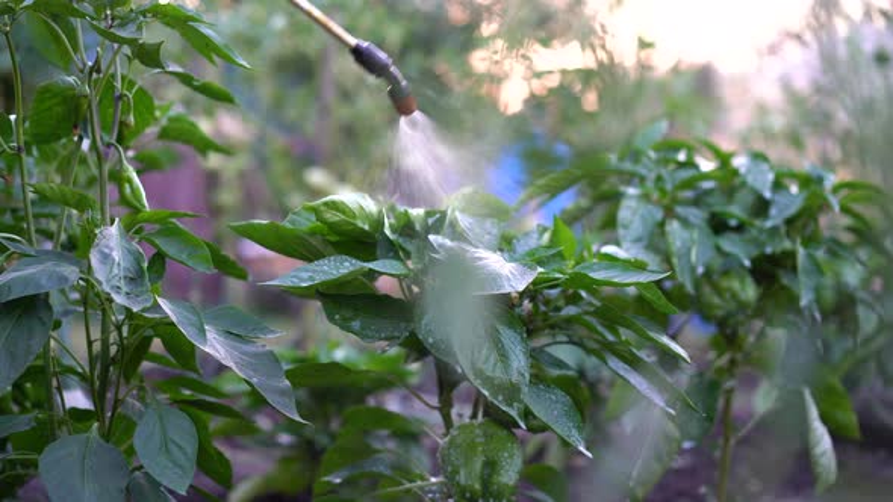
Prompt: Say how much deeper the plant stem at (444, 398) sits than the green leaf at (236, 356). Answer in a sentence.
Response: The camera's distance to the plant stem at (444, 398) is greater than its distance to the green leaf at (236, 356) by 16 cm.

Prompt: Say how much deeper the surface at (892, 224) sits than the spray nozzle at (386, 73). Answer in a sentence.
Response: The camera's distance to the surface at (892, 224) is greater than its distance to the spray nozzle at (386, 73) by 30 cm.

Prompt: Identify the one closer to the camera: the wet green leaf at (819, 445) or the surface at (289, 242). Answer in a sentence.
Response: Between the wet green leaf at (819, 445) and the surface at (289, 242), the lens is nearest to the surface at (289, 242).

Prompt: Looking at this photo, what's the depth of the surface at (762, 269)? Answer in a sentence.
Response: The estimated depth of the surface at (762, 269) from the camera is 138 cm.

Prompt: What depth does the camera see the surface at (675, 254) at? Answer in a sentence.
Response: Looking through the camera, the surface at (675, 254) is about 128 cm away.

